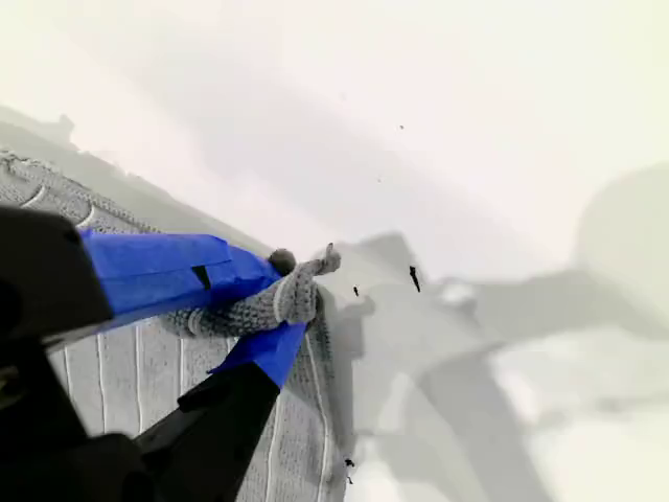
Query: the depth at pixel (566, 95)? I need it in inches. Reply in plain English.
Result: Pixel (566, 95) is at a depth of 4.7 inches.
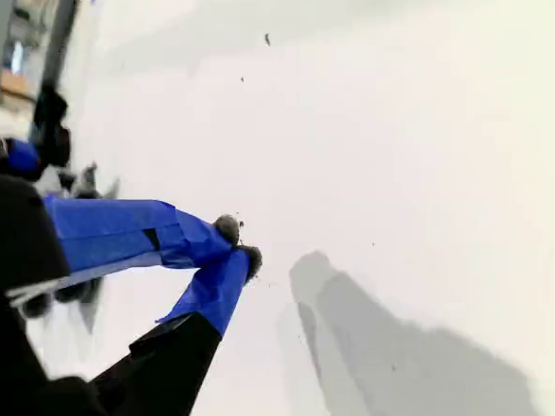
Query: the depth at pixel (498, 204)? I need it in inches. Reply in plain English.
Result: Pixel (498, 204) is at a depth of 4.1 inches.
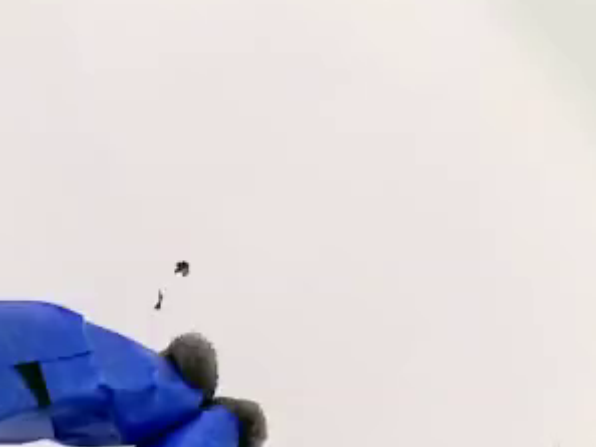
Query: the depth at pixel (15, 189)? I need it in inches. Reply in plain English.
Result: Pixel (15, 189) is at a depth of 8.5 inches.
